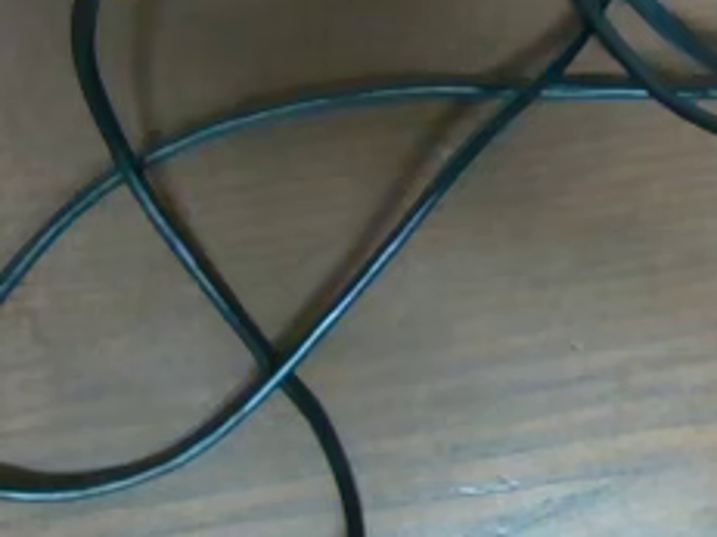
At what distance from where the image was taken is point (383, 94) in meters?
0.28

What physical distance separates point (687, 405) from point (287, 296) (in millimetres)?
111

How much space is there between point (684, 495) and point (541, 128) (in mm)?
109

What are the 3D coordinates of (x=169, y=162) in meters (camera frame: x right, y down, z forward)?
(-0.046, -0.027, 0.280)

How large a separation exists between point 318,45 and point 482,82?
1.74 inches

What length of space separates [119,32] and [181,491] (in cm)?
11.9

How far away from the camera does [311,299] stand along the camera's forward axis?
27.4 cm

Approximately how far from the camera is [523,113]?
0.28m

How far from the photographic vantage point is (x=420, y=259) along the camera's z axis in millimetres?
274

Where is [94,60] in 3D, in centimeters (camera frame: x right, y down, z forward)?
(-6.4, -5.2, 28.3)

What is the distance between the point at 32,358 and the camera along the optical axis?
0.27 m

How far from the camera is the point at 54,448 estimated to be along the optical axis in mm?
271

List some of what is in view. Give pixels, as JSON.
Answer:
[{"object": "black cables", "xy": [613, 35]}]

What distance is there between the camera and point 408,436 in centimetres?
26.8

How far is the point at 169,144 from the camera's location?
0.28 meters
